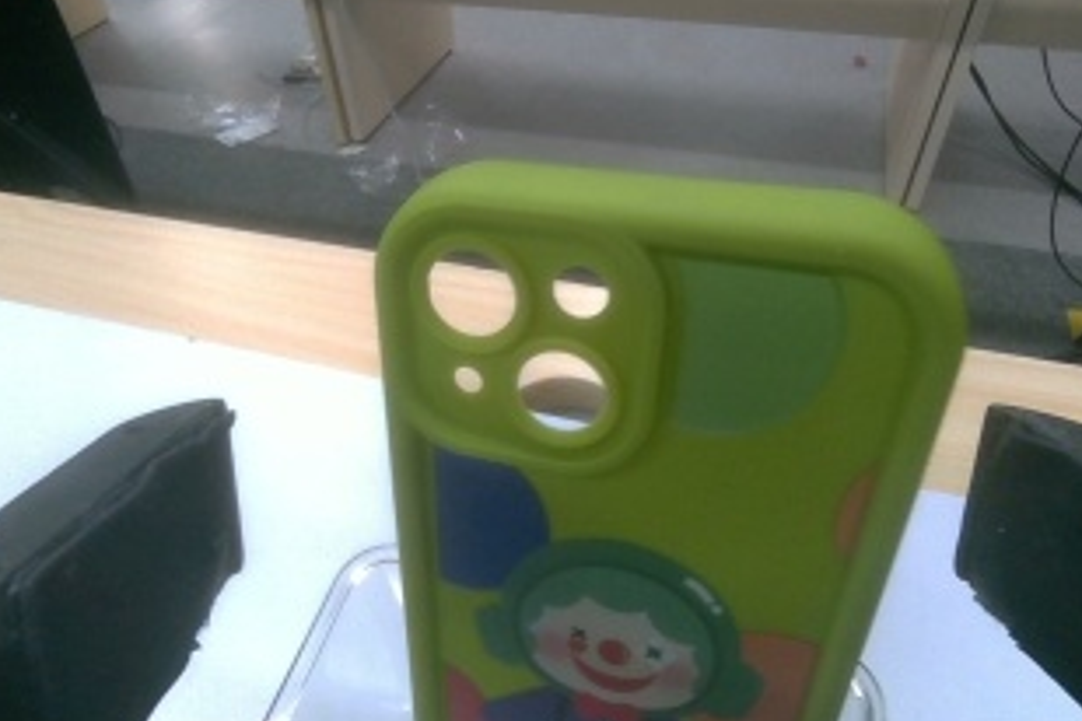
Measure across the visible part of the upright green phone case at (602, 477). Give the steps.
True size ≈ 7.6 cm
Endpoints: (393, 477), (919, 477)
Size in pixels = 919 - 393 = 526 px
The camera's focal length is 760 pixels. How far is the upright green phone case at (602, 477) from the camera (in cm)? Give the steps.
Distance from the camera = focal length * true size / size in pixels = 760 * 7.6 / 526 = 11.0 cm
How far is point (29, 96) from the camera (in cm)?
123.6
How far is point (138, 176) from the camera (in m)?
1.677
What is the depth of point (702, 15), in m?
1.404
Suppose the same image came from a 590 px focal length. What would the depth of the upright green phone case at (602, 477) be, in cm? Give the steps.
Distance from the camera = focal length * true size / size in pixels = 590 * 7.6 / 526 = 8.5 cm
